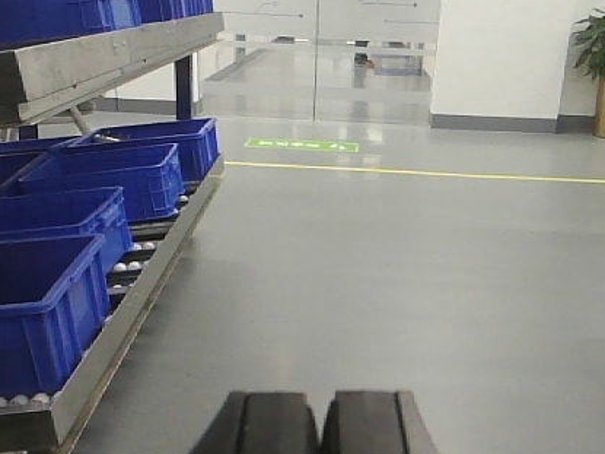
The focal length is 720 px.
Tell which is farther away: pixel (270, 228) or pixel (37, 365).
Pixel (270, 228)
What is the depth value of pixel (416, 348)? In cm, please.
215 centimetres
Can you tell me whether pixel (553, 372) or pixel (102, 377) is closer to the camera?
Pixel (102, 377)
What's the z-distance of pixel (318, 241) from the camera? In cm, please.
299 centimetres
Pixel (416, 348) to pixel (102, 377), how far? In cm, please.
110 centimetres
